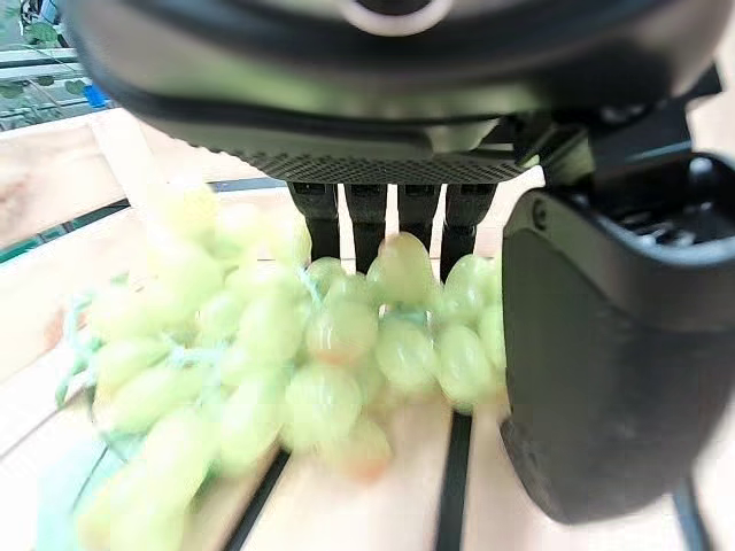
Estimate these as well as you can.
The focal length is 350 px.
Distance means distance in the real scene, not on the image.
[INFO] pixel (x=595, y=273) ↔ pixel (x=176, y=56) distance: 2.5 in
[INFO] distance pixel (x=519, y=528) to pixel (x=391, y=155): 4.5 in
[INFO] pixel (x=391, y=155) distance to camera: 2.5 in
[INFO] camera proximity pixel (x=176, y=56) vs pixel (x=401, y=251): pixel (x=176, y=56)
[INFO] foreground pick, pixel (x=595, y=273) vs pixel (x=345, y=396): pixel (x=595, y=273)
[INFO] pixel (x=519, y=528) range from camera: 4.3 in
